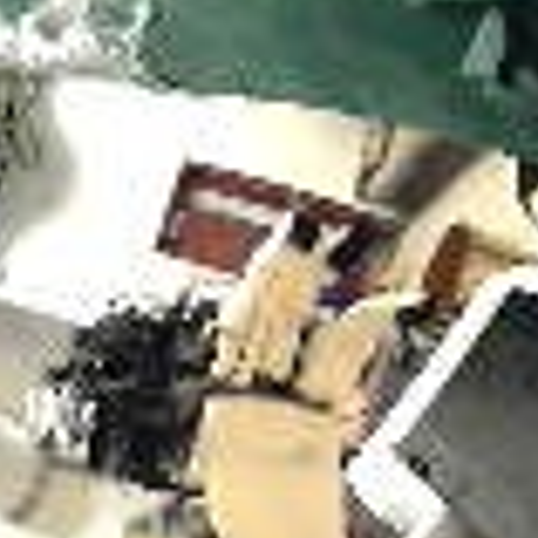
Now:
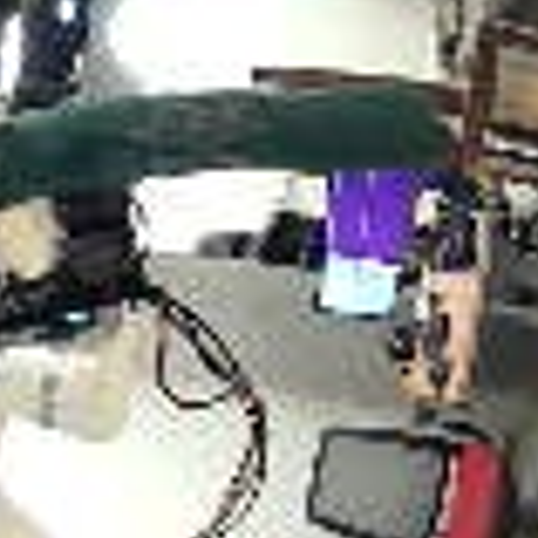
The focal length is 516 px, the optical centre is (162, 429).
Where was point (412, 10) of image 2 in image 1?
[342, 136]
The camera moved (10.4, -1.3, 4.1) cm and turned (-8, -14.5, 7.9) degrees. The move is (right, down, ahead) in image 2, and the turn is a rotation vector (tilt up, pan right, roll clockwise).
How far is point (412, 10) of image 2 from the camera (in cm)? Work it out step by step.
Match in image 1: (342, 136)
Lens distortion: too large to triangulate
Estimated depth ≈ 314.4 cm
